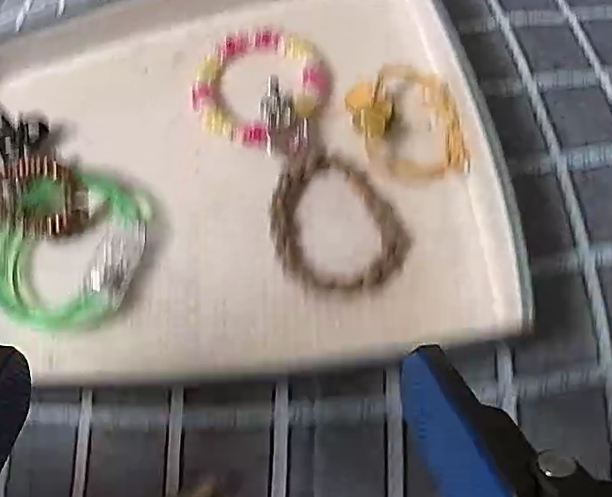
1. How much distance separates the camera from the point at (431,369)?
around 108 millimeters
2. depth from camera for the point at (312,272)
around 203 millimeters
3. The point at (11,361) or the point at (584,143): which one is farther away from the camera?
the point at (584,143)
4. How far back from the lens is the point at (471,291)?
around 192 millimeters
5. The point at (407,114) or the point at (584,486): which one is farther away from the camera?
the point at (407,114)
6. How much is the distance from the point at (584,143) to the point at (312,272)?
around 130 millimeters
